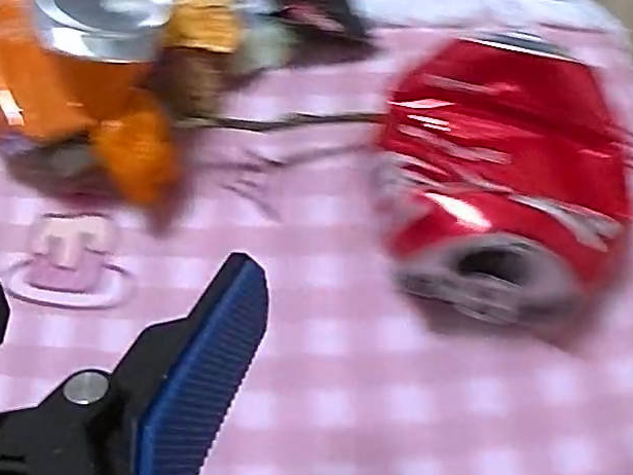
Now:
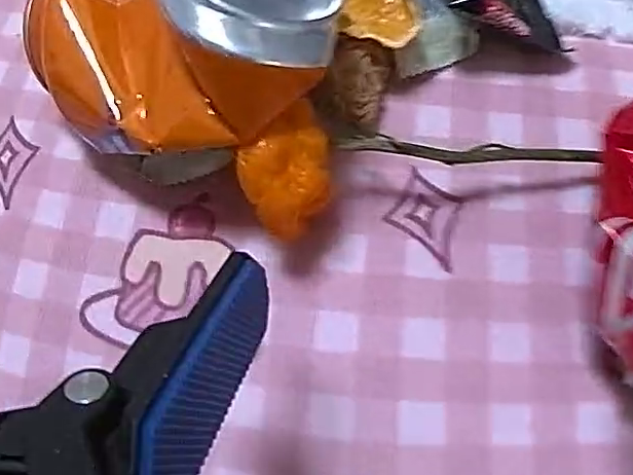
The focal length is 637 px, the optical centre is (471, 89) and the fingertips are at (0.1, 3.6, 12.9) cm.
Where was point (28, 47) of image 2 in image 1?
out of view
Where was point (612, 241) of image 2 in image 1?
[394, 178]
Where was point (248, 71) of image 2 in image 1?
[97, 69]
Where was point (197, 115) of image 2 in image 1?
[71, 112]
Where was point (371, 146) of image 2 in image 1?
[201, 125]
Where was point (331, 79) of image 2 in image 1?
[168, 77]
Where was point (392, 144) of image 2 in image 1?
[216, 121]
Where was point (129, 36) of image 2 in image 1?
[22, 64]
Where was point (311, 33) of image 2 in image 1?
[143, 37]
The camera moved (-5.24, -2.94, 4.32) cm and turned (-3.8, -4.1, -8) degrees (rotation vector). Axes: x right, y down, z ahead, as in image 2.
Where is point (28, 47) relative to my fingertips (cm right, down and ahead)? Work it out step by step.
Match in image 1: out of view, so can't triangulate
Depth ~ 16.0 cm
Right of the camera ~ -13.6 cm
Down from the camera ~ -1.3 cm
Offset = (right, down, depth) - fingertips = (-13.6, -1.3, 16.0) - (0.1, 3.6, 12.9) = (-13.7, -4.9, 3.1) cm
Between the fingers? no
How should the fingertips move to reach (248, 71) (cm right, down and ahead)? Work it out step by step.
Match in image 1: (97, 69)
Lens distortion: too large to triangulate
Depth ~ 13.7 cm
Right of the camera ~ -5.0 cm
Down from the camera ~ -0.4 cm
Offset = (right, down, depth) - fingertips = (-5.0, -0.4, 13.7) - (0.1, 3.6, 12.9) = (-5.1, -4.0, 0.8) cm
Between the fingers? no
